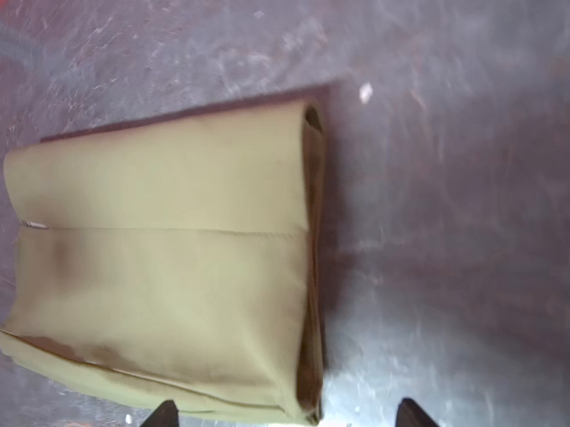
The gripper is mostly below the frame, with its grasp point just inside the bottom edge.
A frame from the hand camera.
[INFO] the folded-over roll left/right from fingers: 8 centimeters to the left
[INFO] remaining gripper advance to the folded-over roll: 9 centimeters
